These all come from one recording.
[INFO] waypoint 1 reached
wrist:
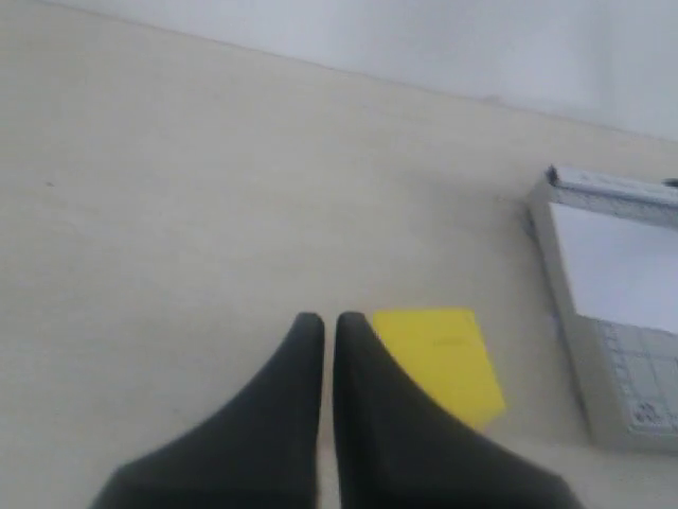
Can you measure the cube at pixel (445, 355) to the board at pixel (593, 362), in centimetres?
12.7 centimeters

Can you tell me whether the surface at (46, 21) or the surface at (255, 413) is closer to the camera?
The surface at (255, 413)

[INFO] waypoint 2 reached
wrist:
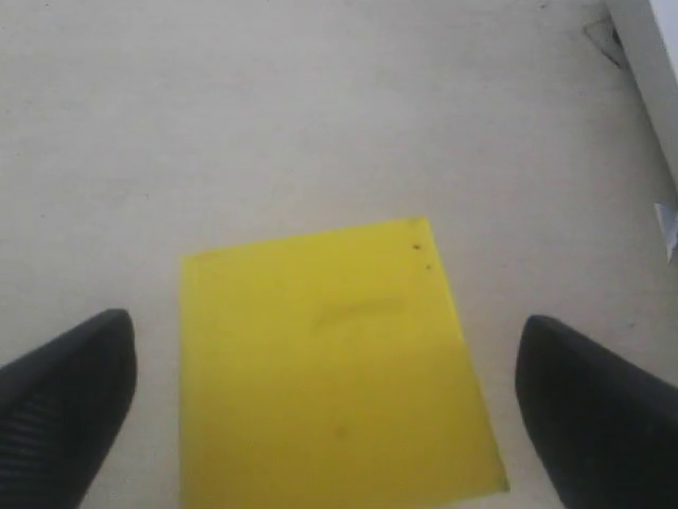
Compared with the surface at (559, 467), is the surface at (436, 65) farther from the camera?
Yes

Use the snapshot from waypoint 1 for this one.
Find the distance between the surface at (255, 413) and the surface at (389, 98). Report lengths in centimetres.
50.4 centimeters

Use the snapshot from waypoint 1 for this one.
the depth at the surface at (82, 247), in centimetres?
35.9 centimeters

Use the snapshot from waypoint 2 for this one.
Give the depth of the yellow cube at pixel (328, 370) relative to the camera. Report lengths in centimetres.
10.9 centimeters

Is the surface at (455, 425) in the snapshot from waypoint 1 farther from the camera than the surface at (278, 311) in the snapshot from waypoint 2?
No

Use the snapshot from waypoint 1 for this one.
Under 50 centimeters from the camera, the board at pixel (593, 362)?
Yes

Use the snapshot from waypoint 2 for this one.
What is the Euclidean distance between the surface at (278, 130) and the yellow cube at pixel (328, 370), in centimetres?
14.5 centimeters

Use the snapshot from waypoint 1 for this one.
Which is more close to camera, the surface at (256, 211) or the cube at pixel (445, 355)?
The cube at pixel (445, 355)

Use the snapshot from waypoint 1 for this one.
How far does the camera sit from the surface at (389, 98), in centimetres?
54.5 centimeters

